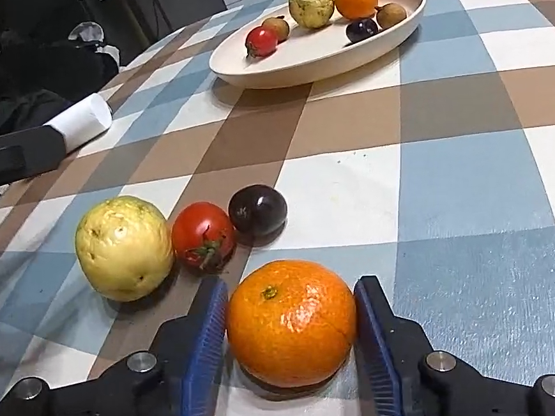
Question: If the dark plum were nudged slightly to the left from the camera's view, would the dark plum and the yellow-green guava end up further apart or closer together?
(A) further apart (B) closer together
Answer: B

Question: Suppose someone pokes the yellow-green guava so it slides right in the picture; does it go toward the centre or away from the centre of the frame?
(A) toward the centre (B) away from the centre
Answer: A

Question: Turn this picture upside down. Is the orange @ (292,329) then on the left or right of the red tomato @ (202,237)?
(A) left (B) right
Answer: A

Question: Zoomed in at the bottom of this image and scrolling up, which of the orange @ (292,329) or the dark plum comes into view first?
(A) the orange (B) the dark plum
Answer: A

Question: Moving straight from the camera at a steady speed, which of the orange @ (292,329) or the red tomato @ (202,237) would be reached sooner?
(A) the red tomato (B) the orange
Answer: B

